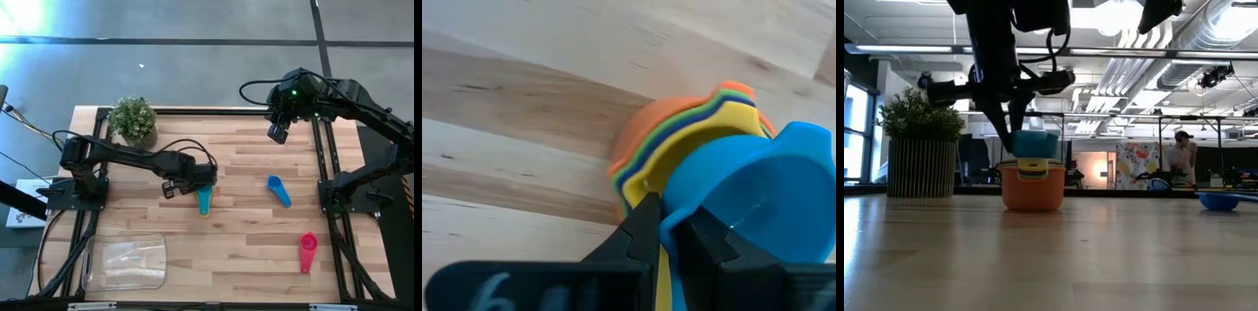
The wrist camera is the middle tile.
Question: How far does the camera sit from the light blue cup near [757, 200]?
(1) 7.3 in (2) 4.8 in
Answer: 2

Question: What's the distance to the spot at pixel [481, 200] from the camera position?
(1) 3.7 in (2) 2.0 in (3) 6.8 in (4) 12.4 in
Answer: 3

Question: Which of the spot at pixel [794, 129] or the spot at pixel [708, 208] is the shorter distance from the camera?
(1) the spot at pixel [794, 129] (2) the spot at pixel [708, 208]
Answer: 1

